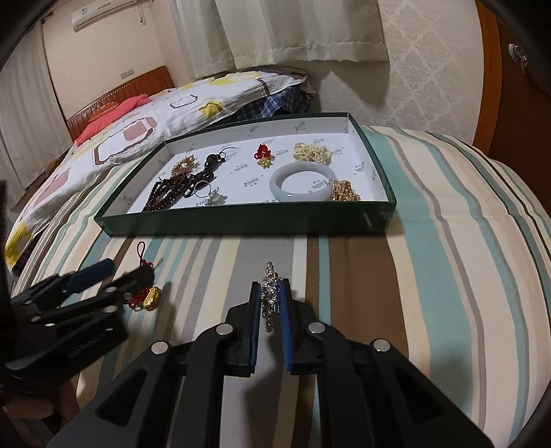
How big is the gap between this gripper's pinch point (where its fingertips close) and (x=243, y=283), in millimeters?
30

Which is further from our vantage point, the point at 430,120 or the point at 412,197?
the point at 430,120

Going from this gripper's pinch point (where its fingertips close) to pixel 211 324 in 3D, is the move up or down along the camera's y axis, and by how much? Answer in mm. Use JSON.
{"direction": "down", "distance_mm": 25}

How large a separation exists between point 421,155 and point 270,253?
255 millimetres

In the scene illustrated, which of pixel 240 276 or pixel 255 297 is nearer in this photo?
pixel 255 297

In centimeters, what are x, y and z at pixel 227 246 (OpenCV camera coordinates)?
(-3.5, 0.9, 17.8)

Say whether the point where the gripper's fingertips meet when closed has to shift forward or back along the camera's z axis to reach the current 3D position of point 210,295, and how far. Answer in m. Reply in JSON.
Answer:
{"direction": "forward", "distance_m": 0.020}

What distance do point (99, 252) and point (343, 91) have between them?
0.916m

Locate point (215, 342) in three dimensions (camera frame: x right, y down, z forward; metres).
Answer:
(-0.019, 0.039, 0.069)

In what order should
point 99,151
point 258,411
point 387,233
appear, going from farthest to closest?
point 99,151 > point 387,233 > point 258,411

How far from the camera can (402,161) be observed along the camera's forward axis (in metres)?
0.220

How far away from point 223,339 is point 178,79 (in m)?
2.708

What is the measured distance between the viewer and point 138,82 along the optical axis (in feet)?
5.311

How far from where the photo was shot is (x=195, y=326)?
133 millimetres

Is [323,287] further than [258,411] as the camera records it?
Yes

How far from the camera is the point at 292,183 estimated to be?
21.6 centimetres

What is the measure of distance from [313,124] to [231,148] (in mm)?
132

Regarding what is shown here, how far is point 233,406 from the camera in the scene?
9.3 centimetres

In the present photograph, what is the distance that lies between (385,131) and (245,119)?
22.20 inches

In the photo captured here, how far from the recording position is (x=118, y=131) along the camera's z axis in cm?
59.7

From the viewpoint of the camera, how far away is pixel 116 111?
1380 mm

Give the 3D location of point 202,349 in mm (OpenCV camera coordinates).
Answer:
(-23, 40, 64)

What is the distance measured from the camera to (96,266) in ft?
0.479

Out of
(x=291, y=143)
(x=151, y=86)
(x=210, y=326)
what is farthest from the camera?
(x=151, y=86)

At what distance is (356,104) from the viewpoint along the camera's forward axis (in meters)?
0.663

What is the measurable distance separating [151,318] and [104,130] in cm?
153.7

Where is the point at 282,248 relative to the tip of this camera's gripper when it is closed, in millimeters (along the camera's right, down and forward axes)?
(10, -27, 38)
